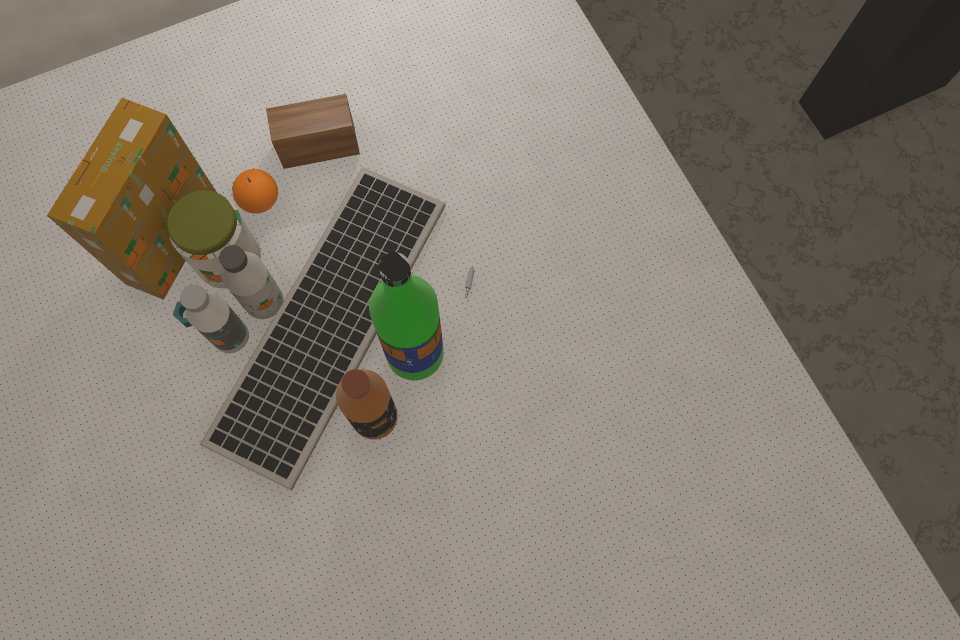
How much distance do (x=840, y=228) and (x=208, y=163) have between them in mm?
1407

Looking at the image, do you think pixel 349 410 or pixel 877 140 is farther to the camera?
pixel 877 140

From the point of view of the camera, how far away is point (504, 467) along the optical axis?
1019mm

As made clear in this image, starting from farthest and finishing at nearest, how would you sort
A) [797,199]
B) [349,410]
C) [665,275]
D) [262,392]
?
[797,199] > [665,275] > [262,392] > [349,410]

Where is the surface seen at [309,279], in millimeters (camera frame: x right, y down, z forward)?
(-228, -54, 1078)

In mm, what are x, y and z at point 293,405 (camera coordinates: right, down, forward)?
(-237, 109, 1026)

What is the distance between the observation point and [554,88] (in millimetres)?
1195

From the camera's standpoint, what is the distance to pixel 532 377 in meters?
1.056

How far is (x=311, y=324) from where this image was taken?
1.061 meters

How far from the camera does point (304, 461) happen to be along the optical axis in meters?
1.006

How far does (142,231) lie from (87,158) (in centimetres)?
10.4

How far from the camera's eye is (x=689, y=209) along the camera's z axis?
113.5 cm

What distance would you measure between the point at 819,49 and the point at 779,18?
12.8cm

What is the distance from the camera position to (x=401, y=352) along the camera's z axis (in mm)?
929

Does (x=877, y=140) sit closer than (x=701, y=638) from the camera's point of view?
No

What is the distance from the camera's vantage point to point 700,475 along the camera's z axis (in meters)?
1.018

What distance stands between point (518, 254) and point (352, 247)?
0.743 ft
